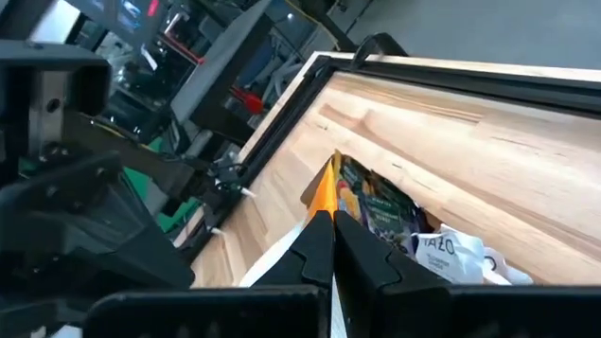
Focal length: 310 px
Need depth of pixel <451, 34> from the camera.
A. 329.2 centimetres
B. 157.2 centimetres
B
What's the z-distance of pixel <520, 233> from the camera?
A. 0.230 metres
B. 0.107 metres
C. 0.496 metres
A
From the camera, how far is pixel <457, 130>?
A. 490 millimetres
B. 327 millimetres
B
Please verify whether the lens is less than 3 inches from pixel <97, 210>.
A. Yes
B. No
B
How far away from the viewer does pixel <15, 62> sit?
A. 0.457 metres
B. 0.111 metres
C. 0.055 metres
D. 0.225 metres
B
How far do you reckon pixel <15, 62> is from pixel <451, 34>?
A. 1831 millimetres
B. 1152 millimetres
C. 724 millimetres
A
